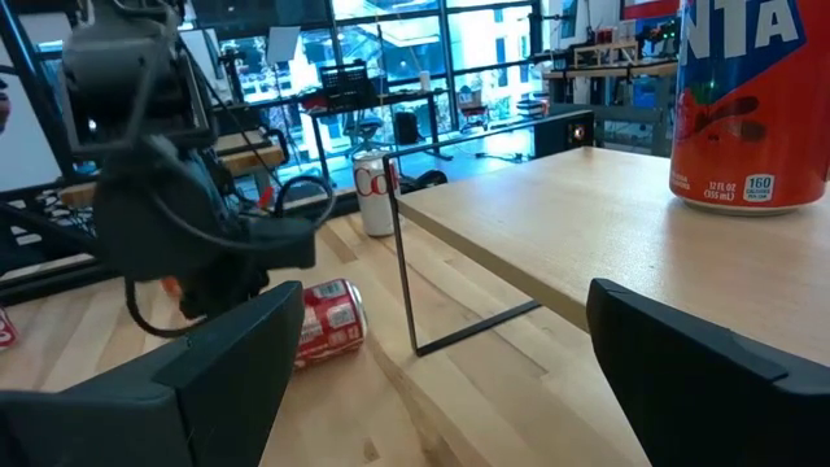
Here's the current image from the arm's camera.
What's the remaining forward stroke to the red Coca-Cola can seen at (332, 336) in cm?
approximately 22.2 centimeters

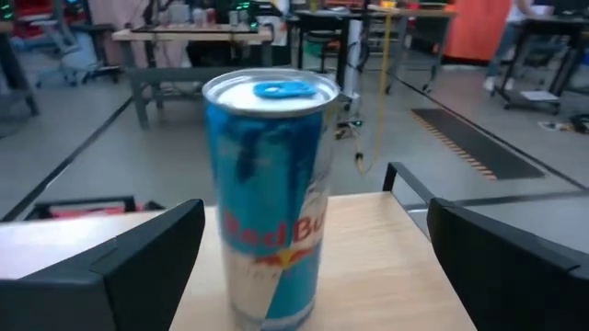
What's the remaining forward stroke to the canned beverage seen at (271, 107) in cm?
approximately 2.3 centimeters

